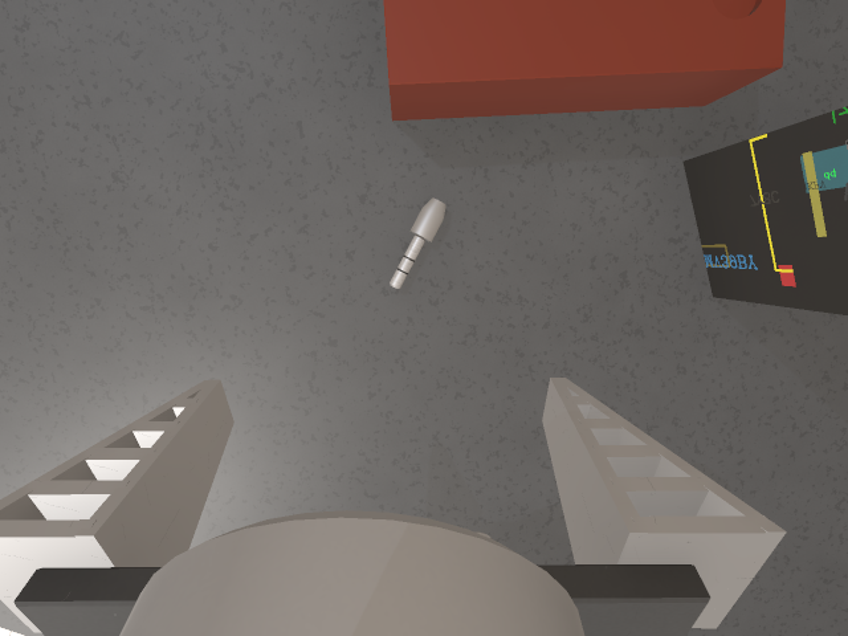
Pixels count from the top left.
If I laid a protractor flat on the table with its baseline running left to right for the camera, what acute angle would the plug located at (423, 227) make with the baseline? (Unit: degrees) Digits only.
62
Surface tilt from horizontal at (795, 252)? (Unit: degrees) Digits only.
90
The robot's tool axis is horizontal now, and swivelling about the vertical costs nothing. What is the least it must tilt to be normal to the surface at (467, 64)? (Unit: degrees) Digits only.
90
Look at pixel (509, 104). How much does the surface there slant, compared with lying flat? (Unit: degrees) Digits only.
90
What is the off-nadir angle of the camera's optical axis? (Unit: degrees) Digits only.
8
